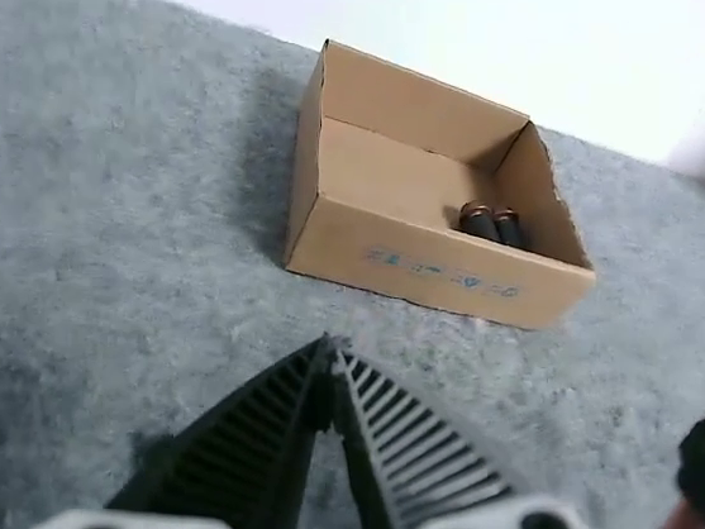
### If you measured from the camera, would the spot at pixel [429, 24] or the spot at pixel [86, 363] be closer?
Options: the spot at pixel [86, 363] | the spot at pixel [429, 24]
the spot at pixel [86, 363]

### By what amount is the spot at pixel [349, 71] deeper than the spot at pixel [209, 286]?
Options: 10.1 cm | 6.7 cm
10.1 cm

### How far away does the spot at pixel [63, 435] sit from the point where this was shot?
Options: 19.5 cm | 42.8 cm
19.5 cm

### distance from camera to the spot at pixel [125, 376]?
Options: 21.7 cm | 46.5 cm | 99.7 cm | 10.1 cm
21.7 cm

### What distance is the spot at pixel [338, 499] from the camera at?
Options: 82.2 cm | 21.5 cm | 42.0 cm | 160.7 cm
21.5 cm

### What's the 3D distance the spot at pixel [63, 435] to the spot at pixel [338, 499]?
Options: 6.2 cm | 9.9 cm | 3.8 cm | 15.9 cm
9.9 cm

